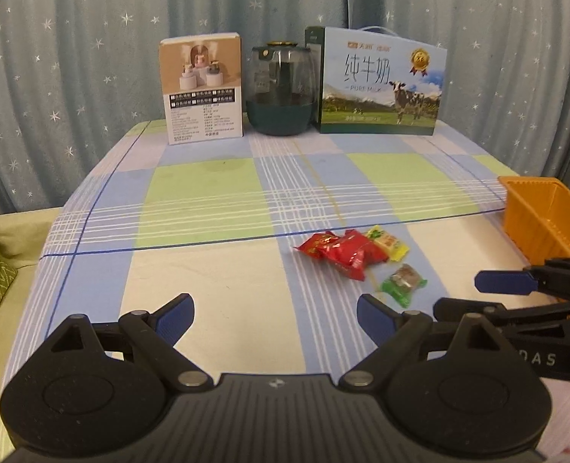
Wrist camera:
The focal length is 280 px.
Query: Compute the depth of the spot at pixel (308, 267) in camera coordinates.
1) 10.1 in 2) 17.8 in 3) 3.2 in 4) 5.7 in
Result: 1)
Query: depth check: the spot at pixel (208, 71) beyond the spot at pixel (484, 74)?
1) Yes 2) No
Result: 2)
Query: Tell me how far into the scene the spot at pixel (157, 204) sits, measured from the camera.
1) 12.5 in 2) 18.5 in
Result: 1)
Query: What's the distance from my viewpoint to the spot at pixel (202, 47)?
1) 28.4 in 2) 7.2 in 3) 14.3 in
Result: 3)
